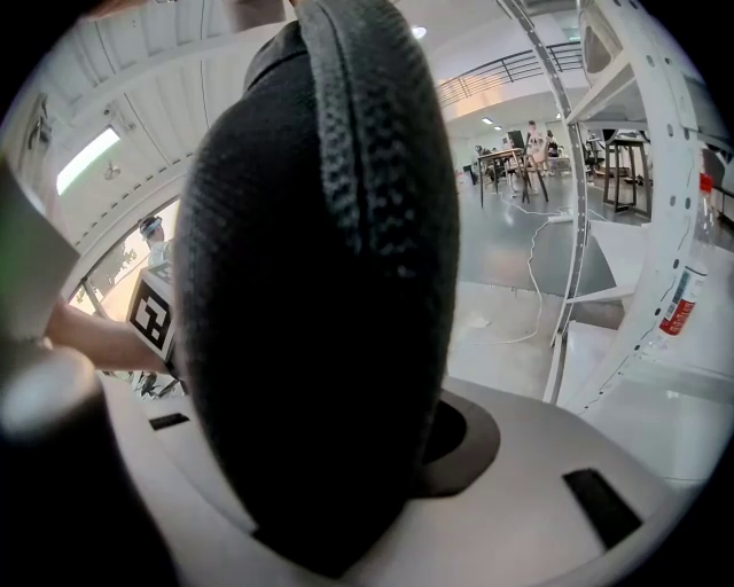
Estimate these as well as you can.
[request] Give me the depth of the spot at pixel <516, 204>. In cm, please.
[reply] The z-distance from the camera to the spot at pixel <516, 204> is 176.9 centimetres.
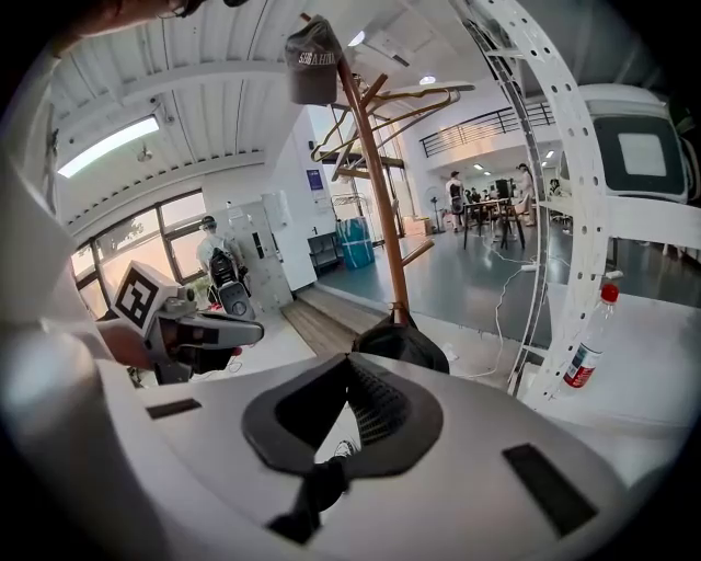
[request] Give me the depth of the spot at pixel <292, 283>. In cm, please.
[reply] The z-distance from the camera to the spot at pixel <292, 283> is 280.7 centimetres.
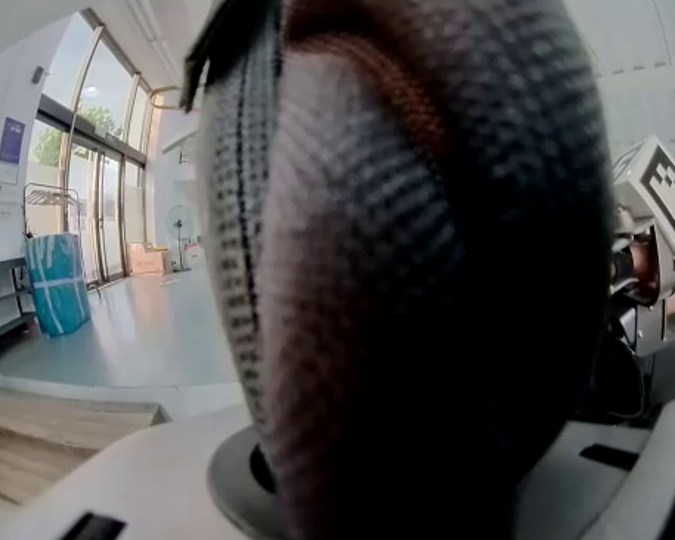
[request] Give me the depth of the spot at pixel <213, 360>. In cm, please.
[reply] The z-distance from the camera to the spot at pixel <213, 360> is 129.6 centimetres.
